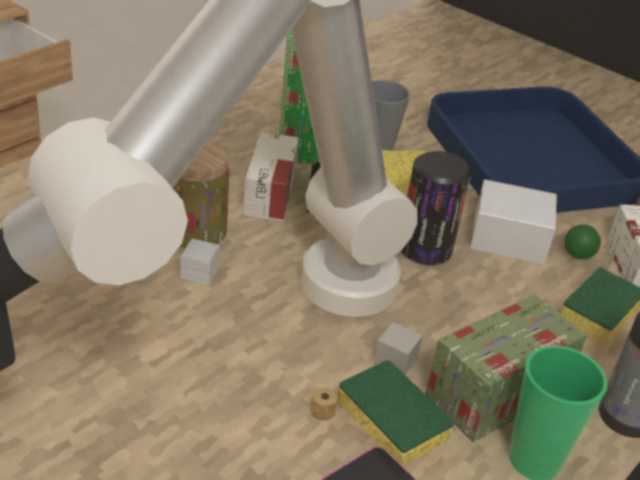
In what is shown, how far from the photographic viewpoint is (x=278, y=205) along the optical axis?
3.619 feet

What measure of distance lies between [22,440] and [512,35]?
1157mm

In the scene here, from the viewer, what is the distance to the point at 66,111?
2.959 metres

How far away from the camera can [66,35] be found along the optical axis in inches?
133.58

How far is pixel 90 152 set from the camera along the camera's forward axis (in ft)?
2.023

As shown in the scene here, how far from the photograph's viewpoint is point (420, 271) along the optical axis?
3.496 feet

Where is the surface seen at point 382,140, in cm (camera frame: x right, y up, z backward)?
(8.6, 13.6, -125.5)

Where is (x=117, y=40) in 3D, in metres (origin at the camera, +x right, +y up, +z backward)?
(-0.752, 0.741, -3.401)

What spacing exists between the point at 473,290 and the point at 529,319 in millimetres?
156

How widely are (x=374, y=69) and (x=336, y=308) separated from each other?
1.989 ft

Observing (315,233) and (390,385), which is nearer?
(390,385)

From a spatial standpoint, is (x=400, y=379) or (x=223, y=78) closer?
(x=223, y=78)

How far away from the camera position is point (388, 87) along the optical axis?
4.155 feet

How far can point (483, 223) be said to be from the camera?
1.084 meters

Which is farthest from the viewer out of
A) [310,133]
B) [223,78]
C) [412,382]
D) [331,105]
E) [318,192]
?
[310,133]

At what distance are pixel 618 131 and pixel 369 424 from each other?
75.1cm

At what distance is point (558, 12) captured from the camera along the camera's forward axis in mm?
1578
